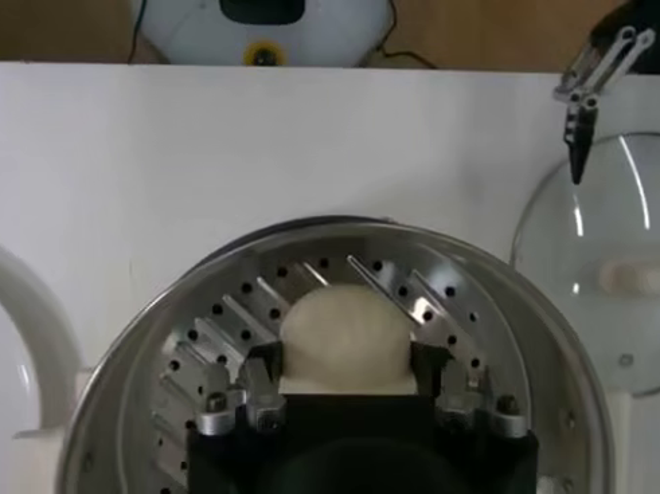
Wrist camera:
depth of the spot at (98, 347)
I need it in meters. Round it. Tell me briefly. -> Looking through the camera, the spot at (98, 347) is about 0.41m away.
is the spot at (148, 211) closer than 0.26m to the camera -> No.
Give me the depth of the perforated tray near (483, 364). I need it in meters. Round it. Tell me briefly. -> The perforated tray near (483, 364) is at a depth of 0.31m.
